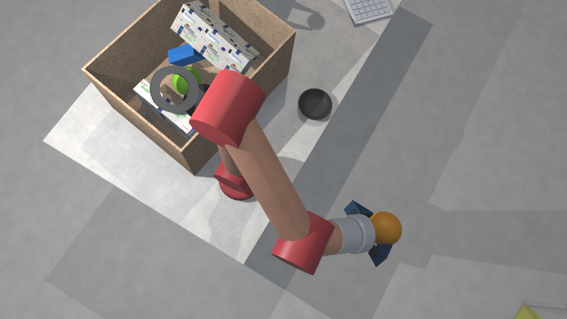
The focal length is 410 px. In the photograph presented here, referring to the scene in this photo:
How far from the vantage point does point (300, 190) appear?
182.7 centimetres

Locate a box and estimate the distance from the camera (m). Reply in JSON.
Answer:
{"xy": [213, 38], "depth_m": 0.985}

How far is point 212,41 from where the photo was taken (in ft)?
3.25

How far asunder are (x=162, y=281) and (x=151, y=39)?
1035mm

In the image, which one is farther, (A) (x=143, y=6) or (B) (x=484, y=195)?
(A) (x=143, y=6)

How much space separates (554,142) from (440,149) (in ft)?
1.90

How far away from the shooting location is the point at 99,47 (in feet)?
6.37

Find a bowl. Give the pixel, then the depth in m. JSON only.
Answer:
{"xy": [315, 104], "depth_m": 1.171}

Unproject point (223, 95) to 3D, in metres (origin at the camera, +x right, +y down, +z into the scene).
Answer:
(-0.089, -0.096, 0.609)

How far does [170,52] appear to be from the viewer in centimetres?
106.4

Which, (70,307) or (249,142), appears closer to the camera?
(249,142)

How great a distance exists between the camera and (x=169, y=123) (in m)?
1.09

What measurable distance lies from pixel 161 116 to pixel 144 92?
82 millimetres

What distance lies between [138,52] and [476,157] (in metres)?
1.58

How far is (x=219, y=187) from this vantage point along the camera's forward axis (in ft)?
3.57

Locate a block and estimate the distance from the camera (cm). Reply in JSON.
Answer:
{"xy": [184, 56], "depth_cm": 104.2}

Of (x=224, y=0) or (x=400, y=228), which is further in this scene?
(x=224, y=0)

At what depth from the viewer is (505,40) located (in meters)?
2.13

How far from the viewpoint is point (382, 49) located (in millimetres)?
2055

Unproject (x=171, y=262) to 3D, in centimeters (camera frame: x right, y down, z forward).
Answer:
(-46.4, 42.7, 170.1)
